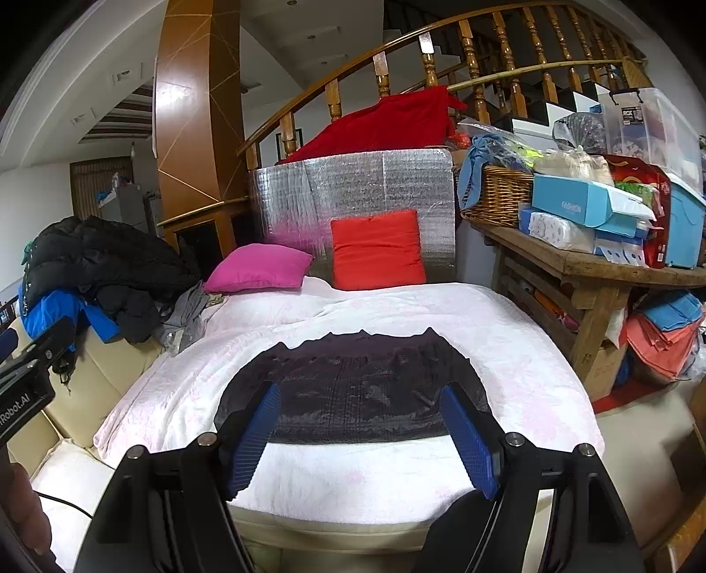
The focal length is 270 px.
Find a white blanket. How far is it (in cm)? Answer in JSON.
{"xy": [507, 352], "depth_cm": 60.4}
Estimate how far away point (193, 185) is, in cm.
99.1
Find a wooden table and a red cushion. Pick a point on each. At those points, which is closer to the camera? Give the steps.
Wooden table: at (587, 269), depth ≈ 46.5 cm
Red cushion: at (375, 248), depth ≈ 115.4 cm
Depths: 46.5 < 115.4
Closer to the camera: wooden table
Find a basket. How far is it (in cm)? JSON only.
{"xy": [498, 193], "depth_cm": 76.0}
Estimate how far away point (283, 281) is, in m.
0.90
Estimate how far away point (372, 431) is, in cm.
42.4
